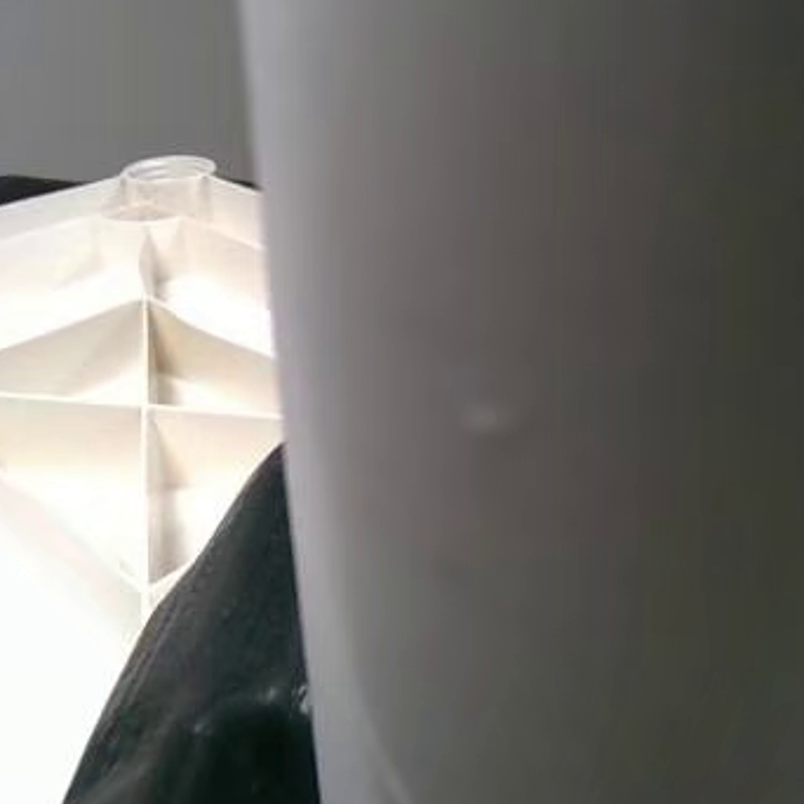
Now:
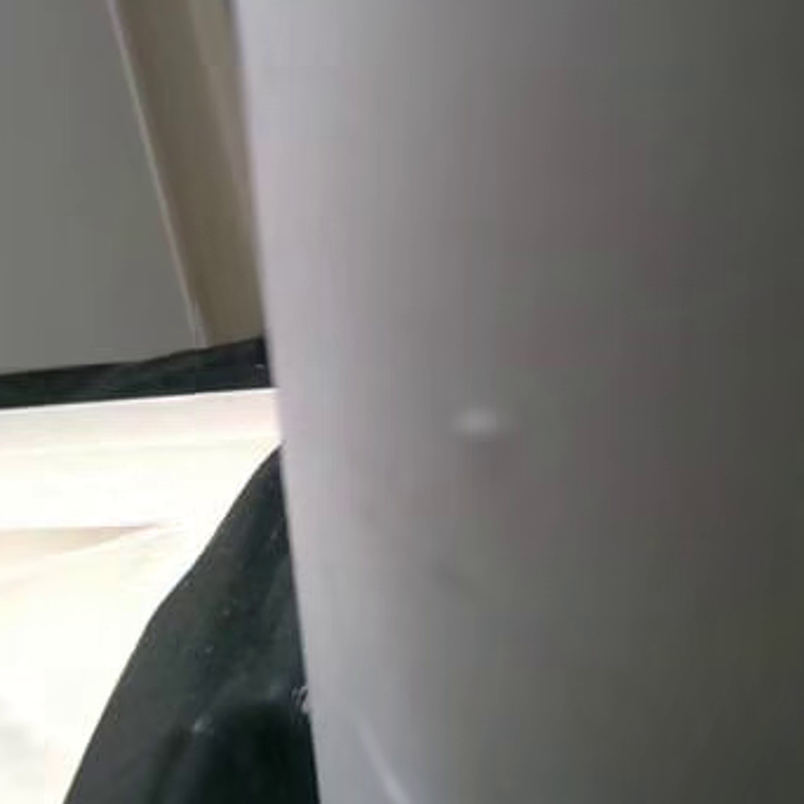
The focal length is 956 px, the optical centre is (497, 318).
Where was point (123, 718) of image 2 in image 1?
on the gripper
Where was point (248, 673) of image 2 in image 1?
on the gripper
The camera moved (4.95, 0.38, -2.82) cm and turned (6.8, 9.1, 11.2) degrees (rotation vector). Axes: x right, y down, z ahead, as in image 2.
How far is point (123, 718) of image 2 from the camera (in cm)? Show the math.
Same point in image 1: it moves with the camera, so can't triangulate
Depth by eye ≈ 6.6 cm
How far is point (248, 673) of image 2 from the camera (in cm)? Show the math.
Same point in image 1: it moves with the camera, so can't triangulate
Depth by eye ≈ 6.6 cm
